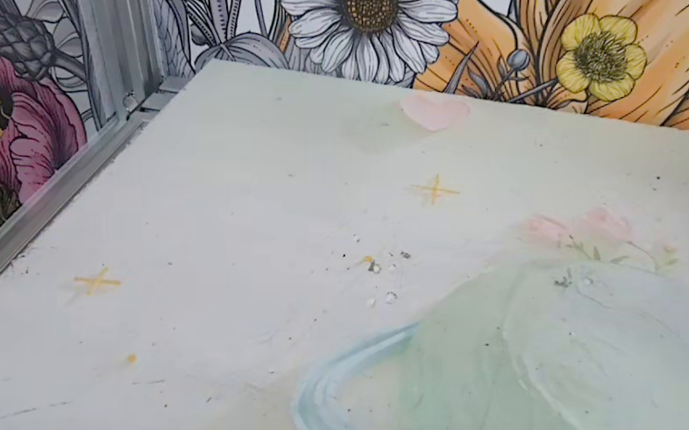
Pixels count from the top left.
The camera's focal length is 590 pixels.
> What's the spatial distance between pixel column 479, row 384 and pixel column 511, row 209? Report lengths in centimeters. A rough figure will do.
13 centimeters
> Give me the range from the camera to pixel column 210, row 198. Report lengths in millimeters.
348 millimeters
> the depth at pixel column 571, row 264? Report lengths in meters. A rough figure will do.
0.31 meters
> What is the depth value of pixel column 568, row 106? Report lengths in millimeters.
445 millimeters
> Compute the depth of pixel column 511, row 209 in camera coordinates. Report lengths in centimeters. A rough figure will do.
35 centimeters
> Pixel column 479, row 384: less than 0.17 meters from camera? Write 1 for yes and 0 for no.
0
